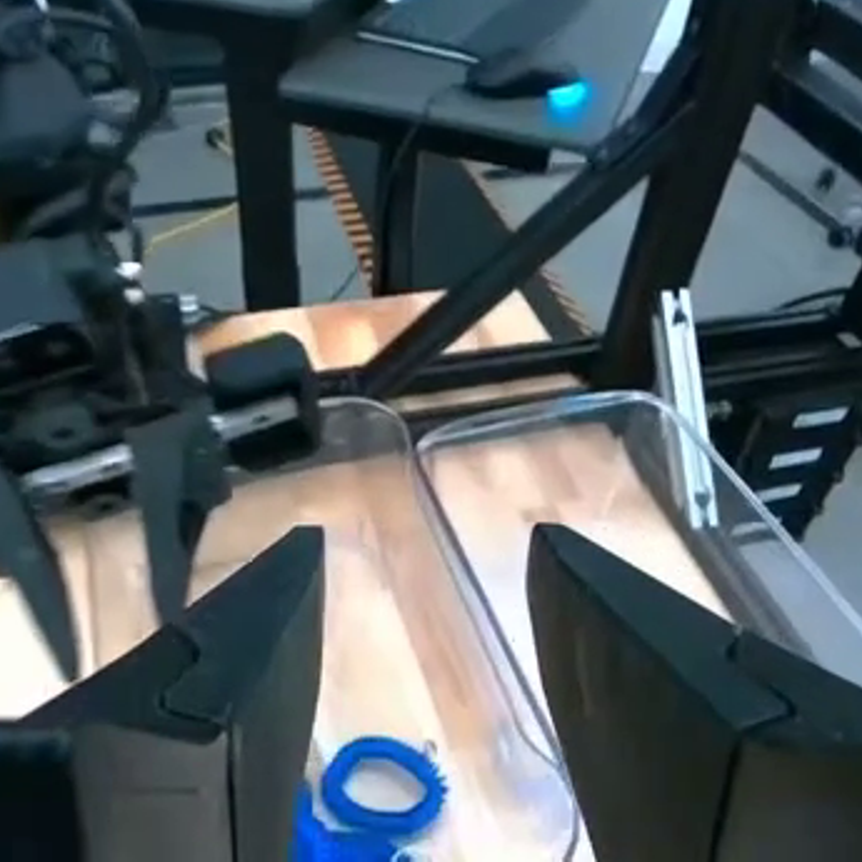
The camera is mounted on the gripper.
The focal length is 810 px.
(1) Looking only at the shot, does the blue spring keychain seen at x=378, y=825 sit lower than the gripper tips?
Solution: Yes.
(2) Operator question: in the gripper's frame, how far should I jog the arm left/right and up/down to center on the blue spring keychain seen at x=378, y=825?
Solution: The in-plane displacement from the gripper axis to the blue spring keychain seen at x=378, y=825 amounts to 0.2 cm left and 24.6 cm down.
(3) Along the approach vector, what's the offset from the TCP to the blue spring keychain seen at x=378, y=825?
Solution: The fingertips would draw even with the blue spring keychain seen at x=378, y=825 after a forward move of 18.8 cm.
